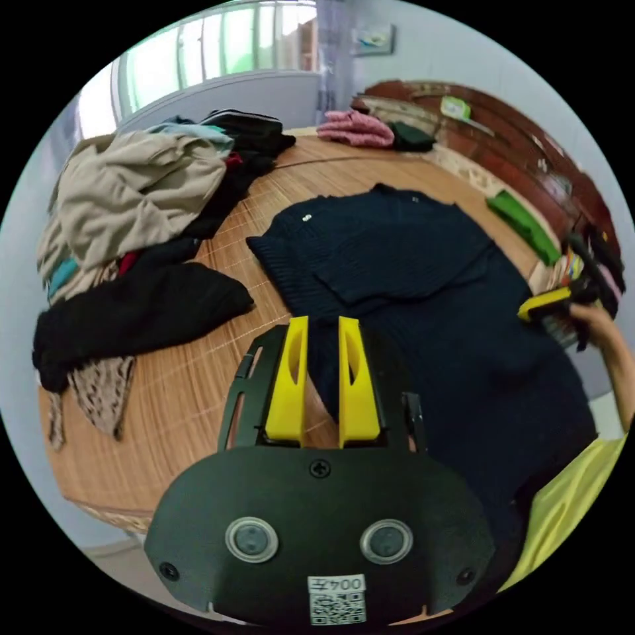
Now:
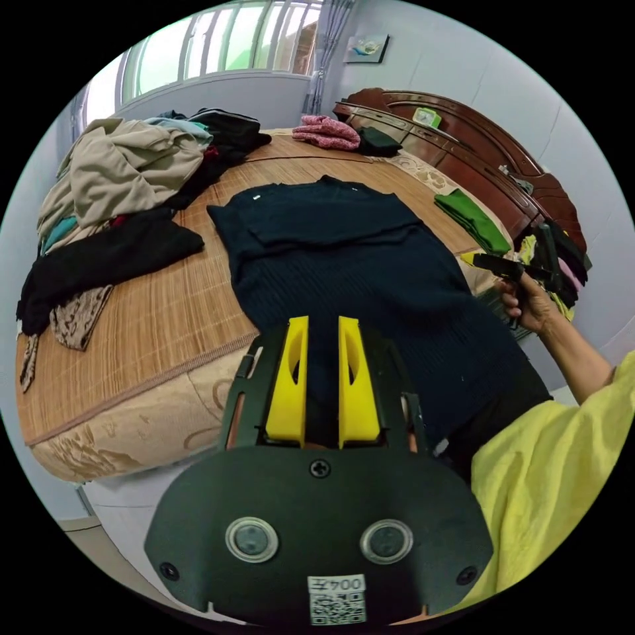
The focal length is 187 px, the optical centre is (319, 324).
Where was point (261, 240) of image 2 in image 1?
[338, 293]
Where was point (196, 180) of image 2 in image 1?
[221, 198]
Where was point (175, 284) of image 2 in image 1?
[224, 366]
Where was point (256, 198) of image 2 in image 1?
[306, 219]
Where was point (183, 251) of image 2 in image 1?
[224, 314]
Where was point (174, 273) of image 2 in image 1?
[218, 349]
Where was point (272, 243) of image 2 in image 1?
[355, 301]
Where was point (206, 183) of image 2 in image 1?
[234, 200]
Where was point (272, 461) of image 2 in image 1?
on the gripper
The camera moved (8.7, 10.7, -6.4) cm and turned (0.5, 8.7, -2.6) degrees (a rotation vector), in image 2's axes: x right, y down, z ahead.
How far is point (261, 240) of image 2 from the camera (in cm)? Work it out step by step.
Match in image 1: (338, 293)
Lens distortion: too large to triangulate
Estimated depth ≈ 27.7 cm
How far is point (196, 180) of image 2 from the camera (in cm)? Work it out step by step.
Match in image 1: (221, 198)
Lens distortion: too large to triangulate
Estimated depth ≈ 34.2 cm
